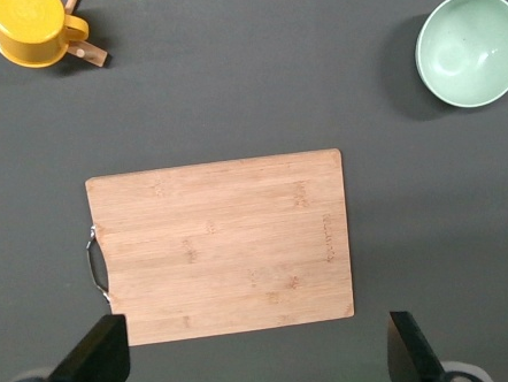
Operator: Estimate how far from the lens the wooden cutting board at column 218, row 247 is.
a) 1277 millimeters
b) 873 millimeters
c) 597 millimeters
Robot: c
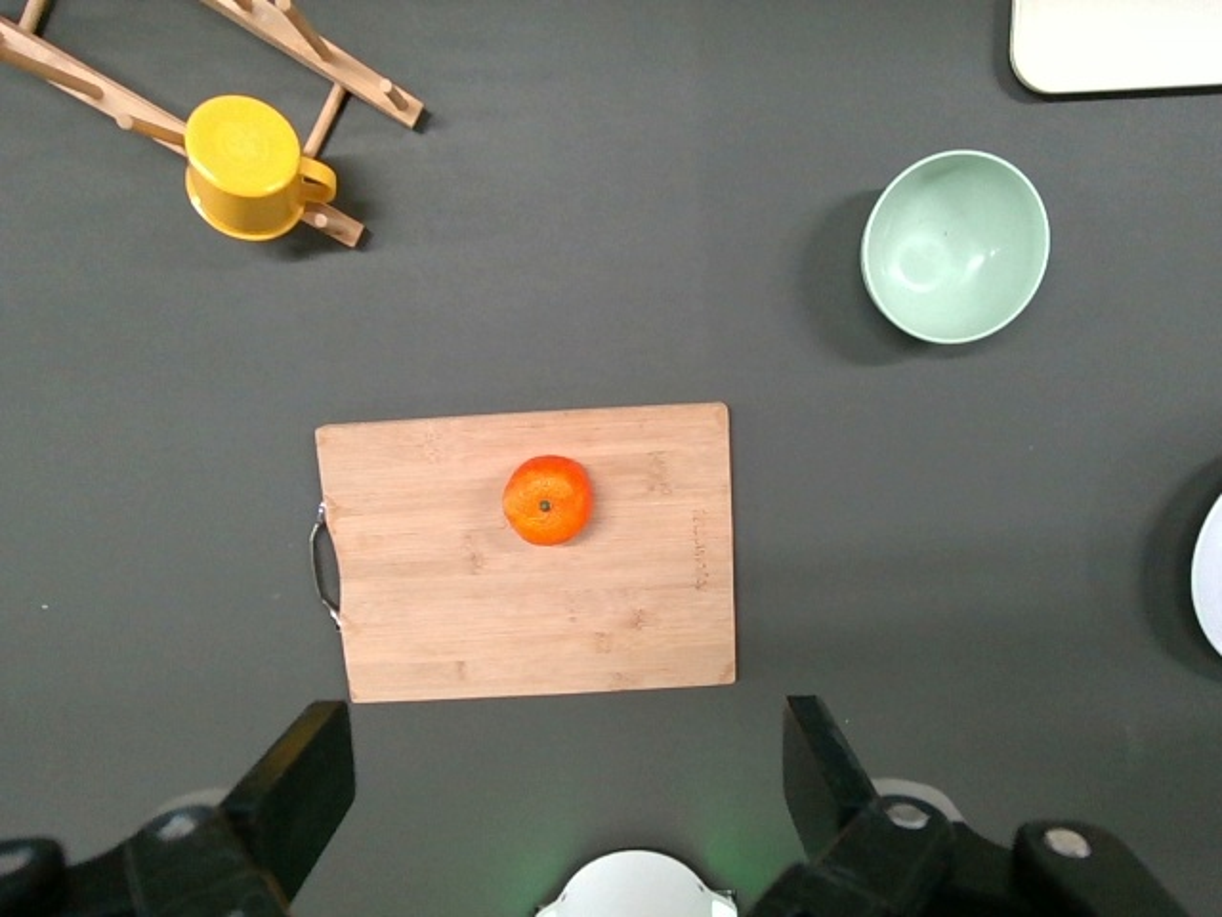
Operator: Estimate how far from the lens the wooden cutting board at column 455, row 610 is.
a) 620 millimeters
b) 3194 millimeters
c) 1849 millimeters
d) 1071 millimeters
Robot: a
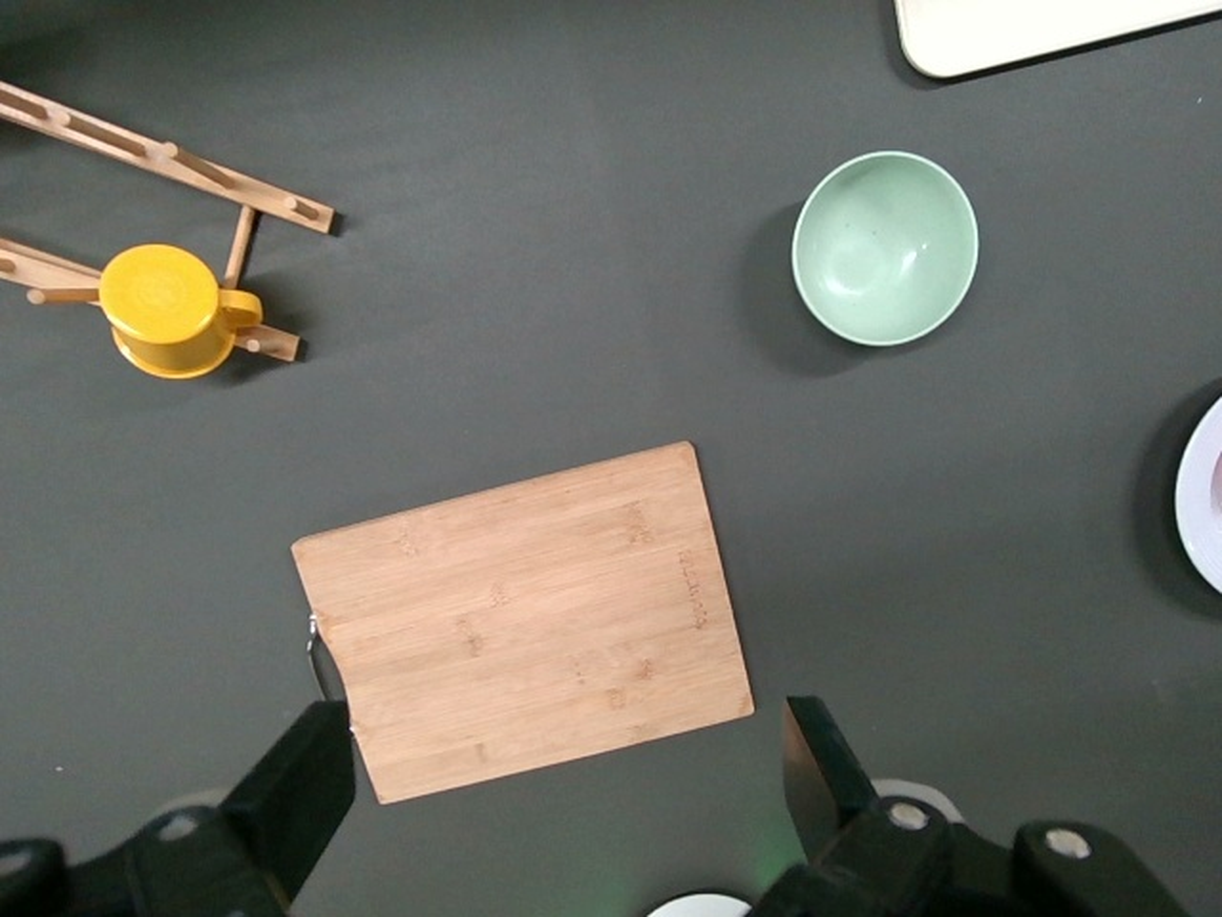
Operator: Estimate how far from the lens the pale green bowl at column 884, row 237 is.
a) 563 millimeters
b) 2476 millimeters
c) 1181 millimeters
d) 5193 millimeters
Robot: a
